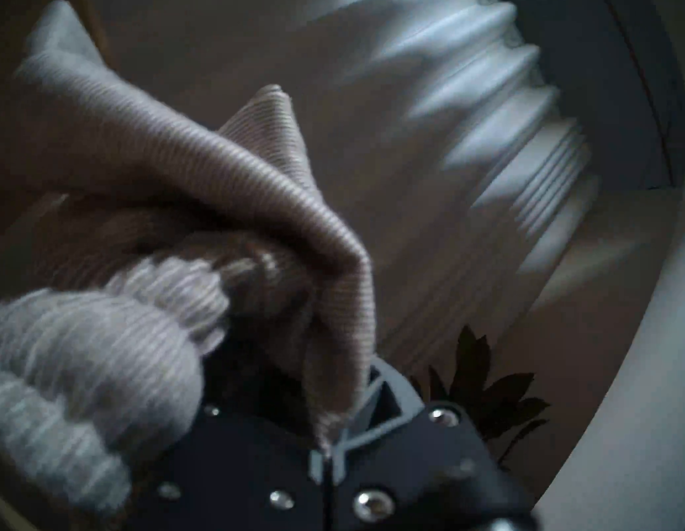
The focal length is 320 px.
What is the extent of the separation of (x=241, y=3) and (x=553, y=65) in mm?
1694

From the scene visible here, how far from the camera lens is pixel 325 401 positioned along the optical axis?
0.250ft

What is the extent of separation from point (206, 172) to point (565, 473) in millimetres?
558

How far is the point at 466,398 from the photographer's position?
0.734 m

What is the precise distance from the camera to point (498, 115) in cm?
129.7

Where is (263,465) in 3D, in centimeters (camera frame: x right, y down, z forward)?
(-1.6, 4.0, 6.1)

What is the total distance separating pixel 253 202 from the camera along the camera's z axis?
0.245 feet

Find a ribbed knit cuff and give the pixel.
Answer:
(78,393)

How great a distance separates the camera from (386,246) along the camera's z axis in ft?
3.331

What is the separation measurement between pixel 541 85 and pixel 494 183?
0.717 m

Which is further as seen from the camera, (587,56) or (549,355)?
(587,56)

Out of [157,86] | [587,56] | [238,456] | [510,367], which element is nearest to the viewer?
[238,456]

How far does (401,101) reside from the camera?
1.061 metres

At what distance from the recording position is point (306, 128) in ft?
2.983

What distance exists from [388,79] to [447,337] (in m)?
0.905

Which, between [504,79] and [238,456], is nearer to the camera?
[238,456]

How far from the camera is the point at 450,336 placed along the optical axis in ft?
3.677

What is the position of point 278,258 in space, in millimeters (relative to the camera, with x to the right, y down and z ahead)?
(-15, -2, 75)
